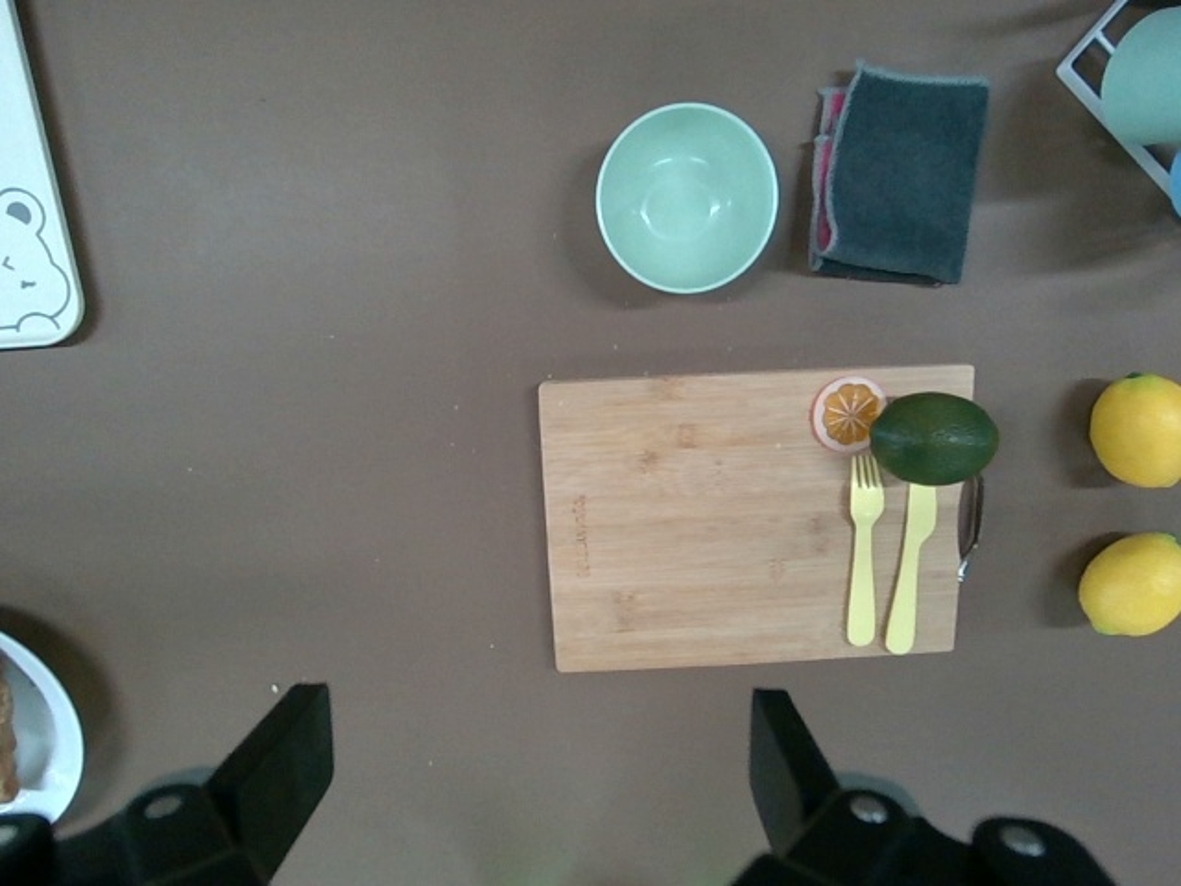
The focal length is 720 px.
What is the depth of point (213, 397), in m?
0.547
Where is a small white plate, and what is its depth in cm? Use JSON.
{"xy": [47, 724], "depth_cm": 58.5}
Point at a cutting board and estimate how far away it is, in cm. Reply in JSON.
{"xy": [698, 525], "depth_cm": 55.9}
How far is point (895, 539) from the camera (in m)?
0.563
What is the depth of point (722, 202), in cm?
50.1
